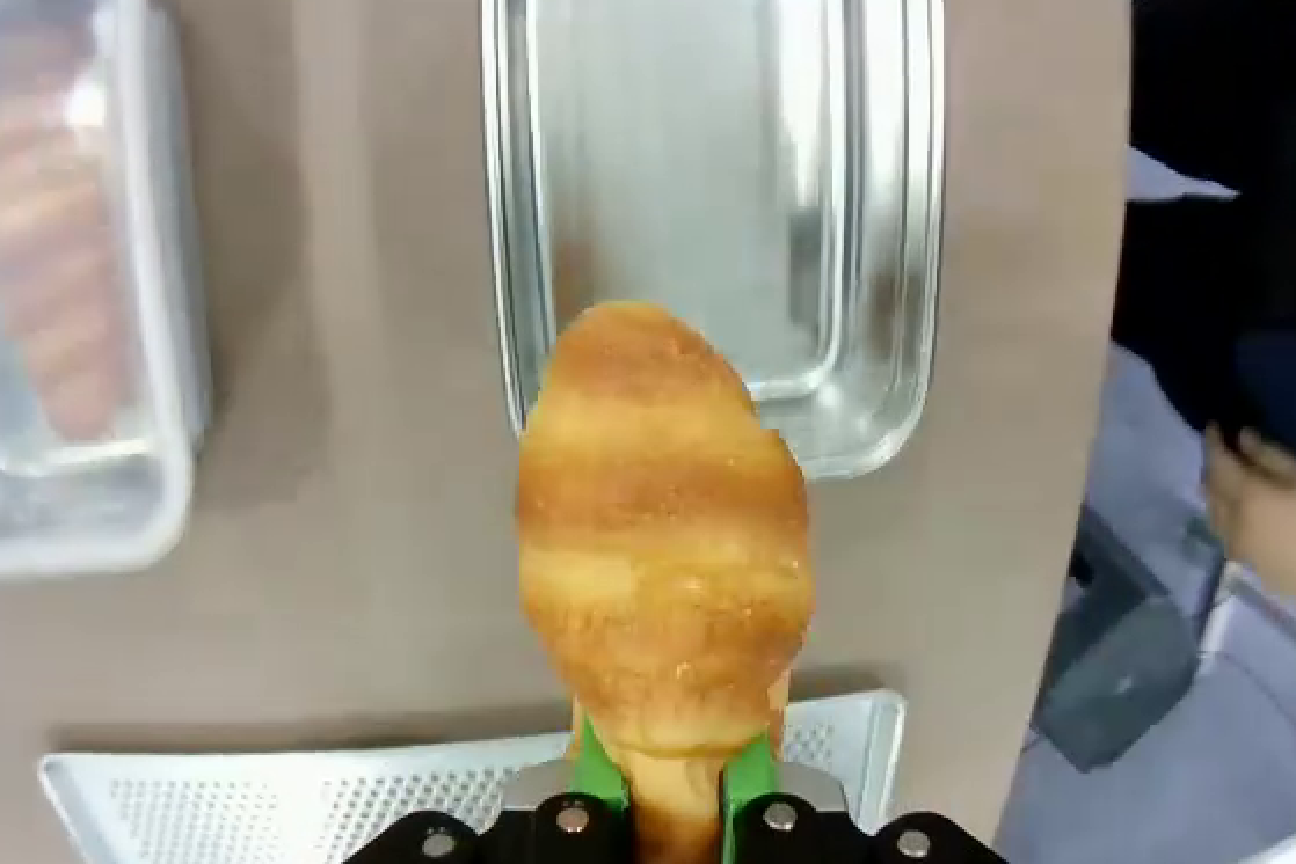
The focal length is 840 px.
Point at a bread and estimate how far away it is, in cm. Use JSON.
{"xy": [664, 564], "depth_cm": 10.7}
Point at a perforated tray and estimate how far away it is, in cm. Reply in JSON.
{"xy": [195, 841], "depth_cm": 33.6}
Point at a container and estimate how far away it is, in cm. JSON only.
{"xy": [710, 82], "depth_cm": 25.6}
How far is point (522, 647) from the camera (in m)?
0.325
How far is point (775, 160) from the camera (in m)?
0.269
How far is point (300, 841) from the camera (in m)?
0.345
